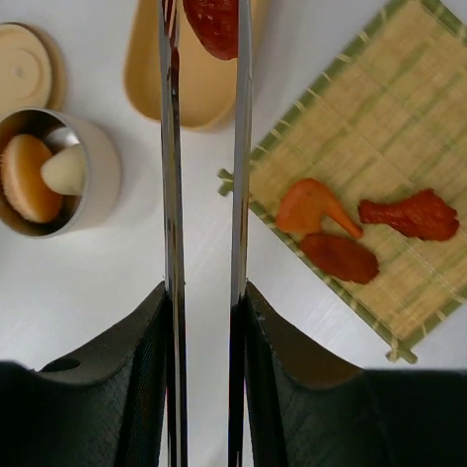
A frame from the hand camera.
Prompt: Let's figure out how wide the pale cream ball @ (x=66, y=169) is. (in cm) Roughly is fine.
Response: 4 cm

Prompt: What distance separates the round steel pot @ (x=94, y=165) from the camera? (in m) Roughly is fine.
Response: 0.33 m

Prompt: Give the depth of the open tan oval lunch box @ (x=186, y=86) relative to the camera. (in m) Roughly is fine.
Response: 0.35 m

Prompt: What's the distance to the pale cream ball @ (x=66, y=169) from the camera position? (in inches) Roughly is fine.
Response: 13 in

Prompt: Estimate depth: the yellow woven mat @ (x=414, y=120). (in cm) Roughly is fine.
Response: 31 cm

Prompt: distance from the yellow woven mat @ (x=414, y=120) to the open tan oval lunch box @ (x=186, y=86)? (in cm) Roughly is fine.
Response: 20 cm

